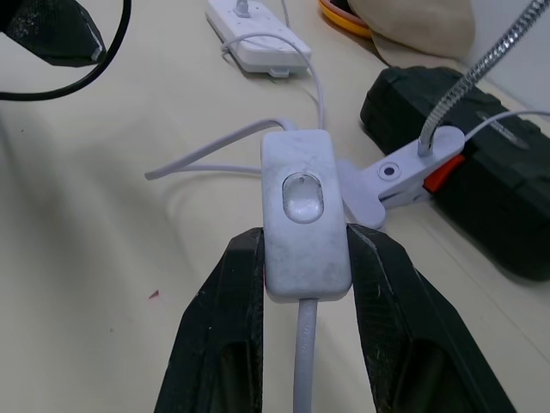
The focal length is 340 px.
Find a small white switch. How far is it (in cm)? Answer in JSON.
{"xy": [306, 214], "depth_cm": 9.5}
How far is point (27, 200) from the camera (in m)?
0.219
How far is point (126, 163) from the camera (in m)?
0.261
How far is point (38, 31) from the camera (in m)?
0.144
